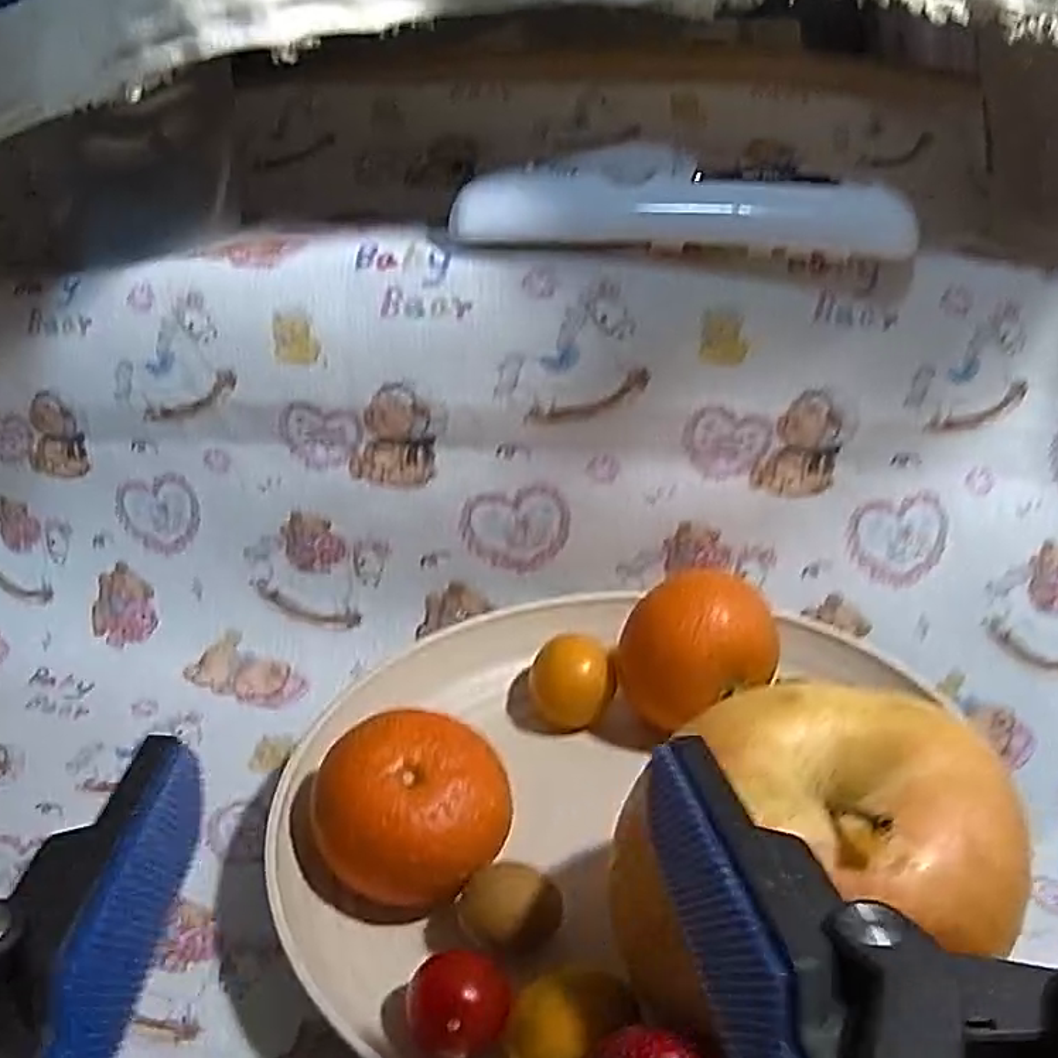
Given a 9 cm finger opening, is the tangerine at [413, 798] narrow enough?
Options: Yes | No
Yes
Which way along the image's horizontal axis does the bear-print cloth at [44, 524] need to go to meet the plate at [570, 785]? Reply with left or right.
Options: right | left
right
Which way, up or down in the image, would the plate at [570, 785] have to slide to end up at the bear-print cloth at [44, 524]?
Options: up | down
up
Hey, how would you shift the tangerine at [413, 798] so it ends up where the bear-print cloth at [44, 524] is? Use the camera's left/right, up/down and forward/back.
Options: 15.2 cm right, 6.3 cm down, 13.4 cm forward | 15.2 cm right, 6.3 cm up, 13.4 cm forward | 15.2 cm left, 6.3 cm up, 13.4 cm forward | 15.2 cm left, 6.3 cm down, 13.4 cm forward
15.2 cm left, 6.3 cm up, 13.4 cm forward
